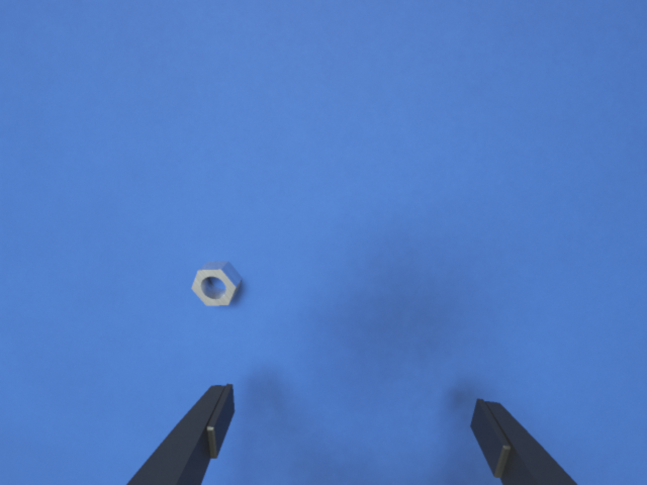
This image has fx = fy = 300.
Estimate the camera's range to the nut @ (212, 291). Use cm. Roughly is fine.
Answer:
Around 13 cm.
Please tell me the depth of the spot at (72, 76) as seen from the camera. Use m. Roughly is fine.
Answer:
Somewhere near 0.10 m.
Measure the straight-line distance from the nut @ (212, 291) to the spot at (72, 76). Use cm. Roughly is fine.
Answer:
Just about 9 cm.
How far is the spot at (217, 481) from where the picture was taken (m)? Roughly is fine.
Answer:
0.18 m from the camera.
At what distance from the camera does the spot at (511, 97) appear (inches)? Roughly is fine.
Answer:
About 4 in.
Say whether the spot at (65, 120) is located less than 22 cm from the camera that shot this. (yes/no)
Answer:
yes
